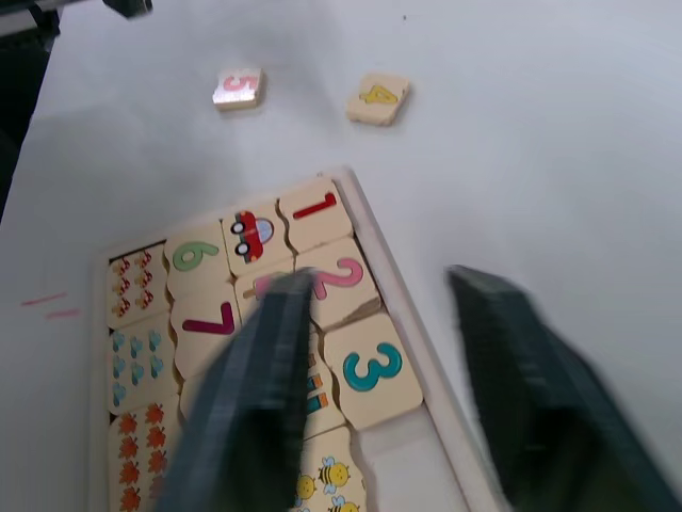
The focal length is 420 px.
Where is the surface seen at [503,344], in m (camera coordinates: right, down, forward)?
(0.027, 0.015, 0.069)

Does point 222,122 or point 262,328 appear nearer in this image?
point 262,328

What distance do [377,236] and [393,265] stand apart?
0.016m

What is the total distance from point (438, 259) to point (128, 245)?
0.146m

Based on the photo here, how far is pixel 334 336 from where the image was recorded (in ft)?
0.522

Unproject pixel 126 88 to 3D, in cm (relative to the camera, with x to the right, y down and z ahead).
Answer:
(-14.1, -10.9, 27.5)

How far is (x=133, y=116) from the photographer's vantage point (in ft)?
0.843

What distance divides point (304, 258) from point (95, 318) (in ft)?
0.317

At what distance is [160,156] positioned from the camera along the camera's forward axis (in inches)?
9.19

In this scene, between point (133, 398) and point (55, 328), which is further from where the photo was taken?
point (55, 328)

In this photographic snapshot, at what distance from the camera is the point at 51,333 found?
0.609 ft

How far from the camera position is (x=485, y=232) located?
176 millimetres

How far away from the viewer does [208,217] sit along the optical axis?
20.2 cm

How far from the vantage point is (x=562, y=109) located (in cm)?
20.3

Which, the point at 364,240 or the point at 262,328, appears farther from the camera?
the point at 364,240

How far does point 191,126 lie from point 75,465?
0.577 feet

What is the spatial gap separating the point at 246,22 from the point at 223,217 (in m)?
0.169

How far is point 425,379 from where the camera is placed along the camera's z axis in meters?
0.149

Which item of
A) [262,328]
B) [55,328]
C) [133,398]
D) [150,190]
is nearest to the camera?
[262,328]

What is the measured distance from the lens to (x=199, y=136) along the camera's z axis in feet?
0.777

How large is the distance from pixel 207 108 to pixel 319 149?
8.3 cm

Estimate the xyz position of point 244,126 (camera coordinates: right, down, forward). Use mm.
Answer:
(-53, -71, 235)

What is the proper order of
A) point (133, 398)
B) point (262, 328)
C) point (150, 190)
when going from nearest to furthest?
1. point (262, 328)
2. point (133, 398)
3. point (150, 190)
